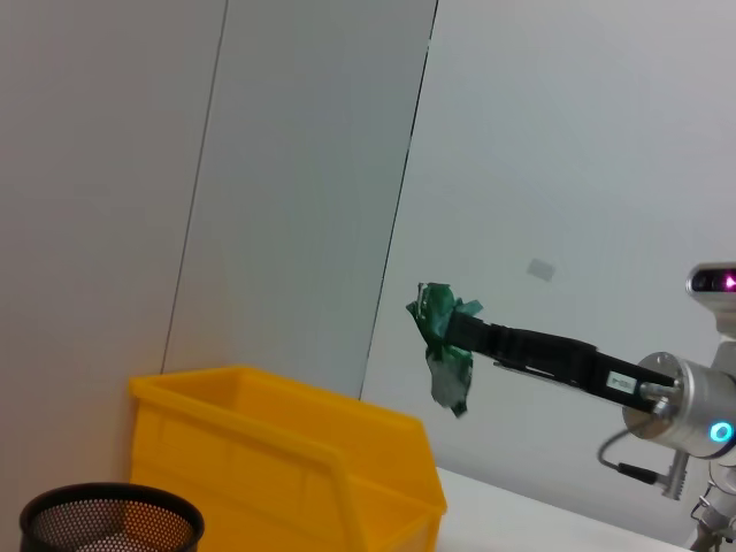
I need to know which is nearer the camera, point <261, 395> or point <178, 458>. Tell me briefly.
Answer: Point <178, 458> is nearer the lens.
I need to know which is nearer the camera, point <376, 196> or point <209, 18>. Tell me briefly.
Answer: Point <209, 18> is nearer the lens.
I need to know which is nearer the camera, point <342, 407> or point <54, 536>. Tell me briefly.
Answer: Point <54, 536> is nearer the lens.
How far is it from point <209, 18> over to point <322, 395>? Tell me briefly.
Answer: Around 31.2 centimetres, point to point.
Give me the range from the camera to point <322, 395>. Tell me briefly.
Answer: The camera is 59.6 centimetres from point <322, 395>.
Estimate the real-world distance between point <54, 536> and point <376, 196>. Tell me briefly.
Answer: Somewhere around 57.6 centimetres.
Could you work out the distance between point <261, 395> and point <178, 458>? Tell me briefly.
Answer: Around 12.4 centimetres.
